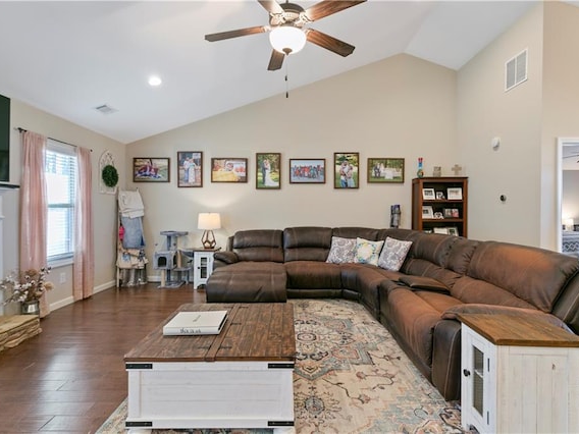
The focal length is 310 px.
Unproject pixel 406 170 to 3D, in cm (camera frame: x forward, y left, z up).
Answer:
(532, -205, 81)

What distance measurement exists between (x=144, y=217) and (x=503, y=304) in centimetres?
534

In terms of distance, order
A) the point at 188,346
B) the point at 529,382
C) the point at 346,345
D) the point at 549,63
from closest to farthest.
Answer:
the point at 529,382 → the point at 188,346 → the point at 346,345 → the point at 549,63

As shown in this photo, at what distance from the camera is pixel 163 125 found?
17.2 ft

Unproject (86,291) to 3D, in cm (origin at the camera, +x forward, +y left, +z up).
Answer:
(449, 290, -107)

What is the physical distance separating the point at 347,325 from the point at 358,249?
1604 mm

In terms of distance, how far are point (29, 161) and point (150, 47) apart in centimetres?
191

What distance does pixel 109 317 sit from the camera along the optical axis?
3672mm

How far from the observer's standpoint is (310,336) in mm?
3001

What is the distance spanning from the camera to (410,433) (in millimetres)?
1713

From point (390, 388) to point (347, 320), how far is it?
4.29ft

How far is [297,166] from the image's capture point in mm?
5393

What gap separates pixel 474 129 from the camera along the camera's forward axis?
15.5ft

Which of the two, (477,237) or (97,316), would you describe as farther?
(477,237)

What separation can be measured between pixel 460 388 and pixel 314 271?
252 centimetres

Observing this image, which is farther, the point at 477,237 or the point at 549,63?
the point at 477,237

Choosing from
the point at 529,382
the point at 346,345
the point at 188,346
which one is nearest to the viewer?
the point at 529,382

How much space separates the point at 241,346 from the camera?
1.81m

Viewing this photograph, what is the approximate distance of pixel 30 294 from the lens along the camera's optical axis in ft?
11.3

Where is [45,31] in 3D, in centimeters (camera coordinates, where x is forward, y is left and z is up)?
(274, 212, 162)

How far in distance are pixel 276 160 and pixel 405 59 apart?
2813 mm

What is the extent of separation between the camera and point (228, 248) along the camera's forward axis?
5.03m

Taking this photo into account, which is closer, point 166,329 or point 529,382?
point 529,382
